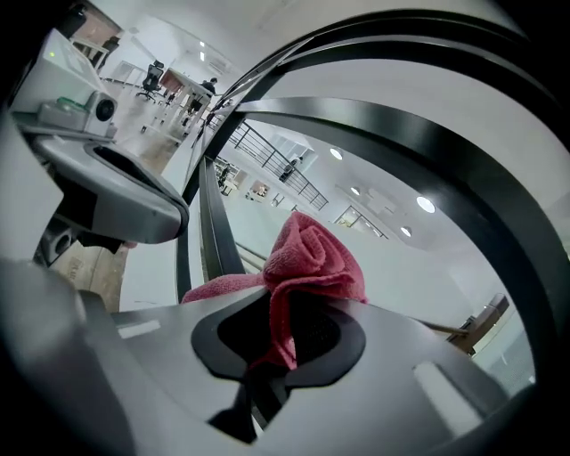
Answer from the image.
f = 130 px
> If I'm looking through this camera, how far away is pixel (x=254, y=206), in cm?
I'd say 262.6 centimeters.
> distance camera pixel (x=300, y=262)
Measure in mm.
The depth is 86 millimeters.
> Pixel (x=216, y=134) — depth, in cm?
32.3 centimeters.
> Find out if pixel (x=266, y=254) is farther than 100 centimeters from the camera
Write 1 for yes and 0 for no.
1
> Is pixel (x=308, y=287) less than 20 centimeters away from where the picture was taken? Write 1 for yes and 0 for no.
1
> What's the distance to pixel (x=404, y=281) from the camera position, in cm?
Depth: 88.6 centimeters.
